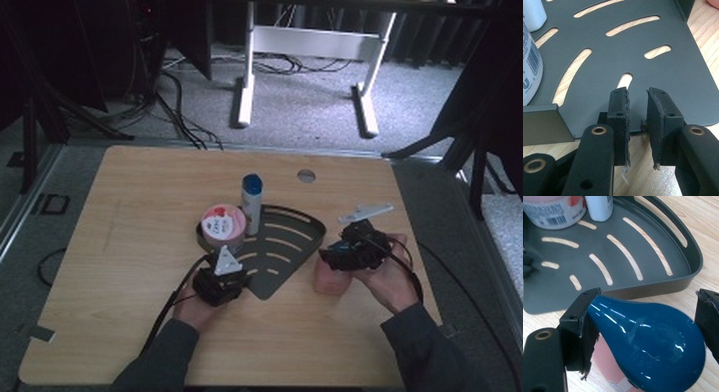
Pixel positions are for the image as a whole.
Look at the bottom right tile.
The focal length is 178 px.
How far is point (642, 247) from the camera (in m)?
0.25
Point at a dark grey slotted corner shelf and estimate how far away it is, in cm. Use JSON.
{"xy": [638, 278], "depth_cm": 23.6}
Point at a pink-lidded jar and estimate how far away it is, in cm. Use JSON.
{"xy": [548, 209], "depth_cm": 22.2}
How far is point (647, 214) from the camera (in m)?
0.27
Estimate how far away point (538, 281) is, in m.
0.23
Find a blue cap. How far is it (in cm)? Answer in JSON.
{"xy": [599, 207], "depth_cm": 24.3}
